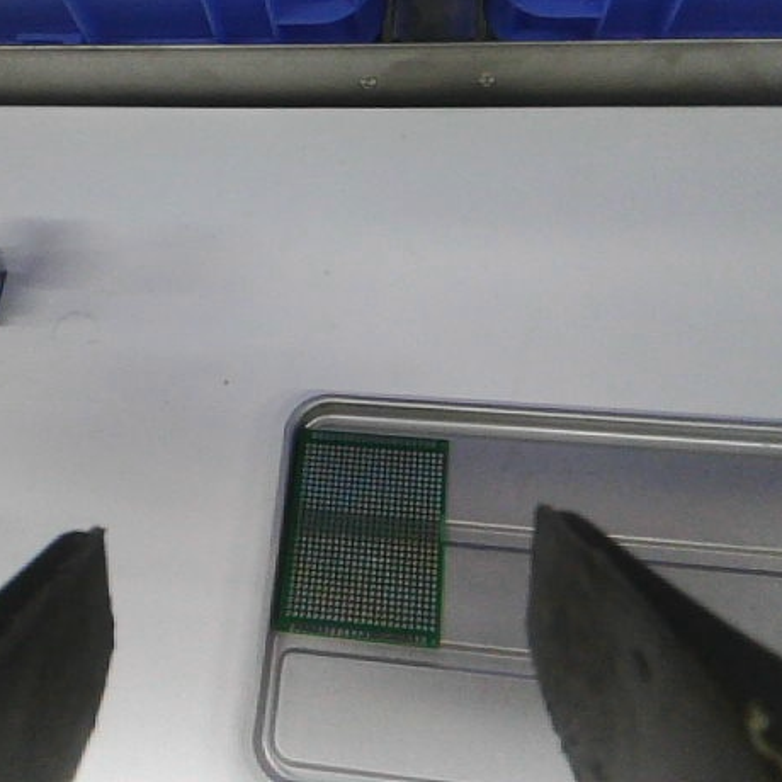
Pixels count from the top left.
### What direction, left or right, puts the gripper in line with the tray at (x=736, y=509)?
Right.

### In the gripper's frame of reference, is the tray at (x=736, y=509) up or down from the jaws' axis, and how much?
9.2cm down.

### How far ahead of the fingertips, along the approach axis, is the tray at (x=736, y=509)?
~17.6cm.

